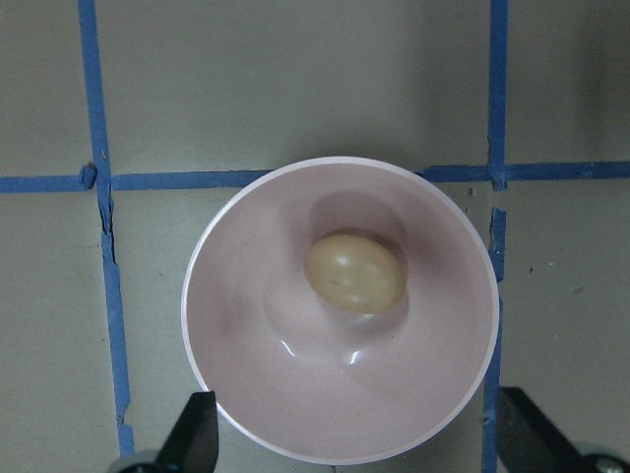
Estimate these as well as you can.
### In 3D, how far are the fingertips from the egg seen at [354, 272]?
It measures 3.4 in.

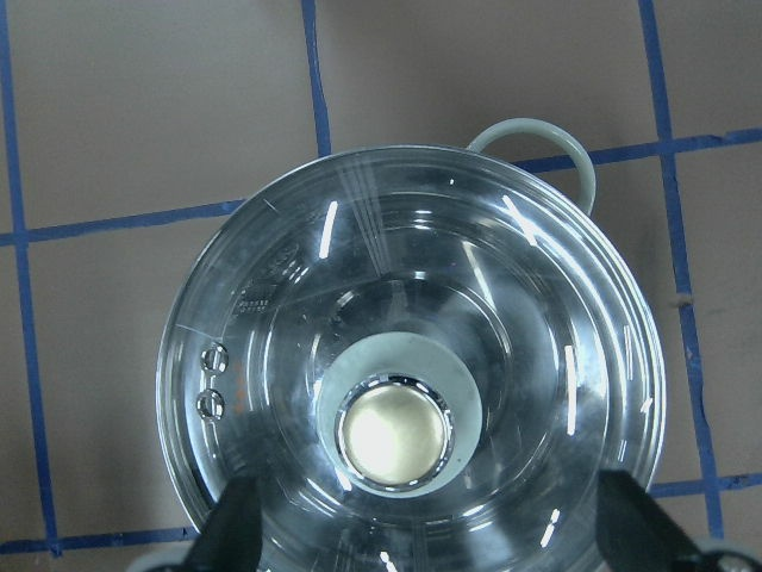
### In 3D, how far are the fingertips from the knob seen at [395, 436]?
It measures 1.6 in.

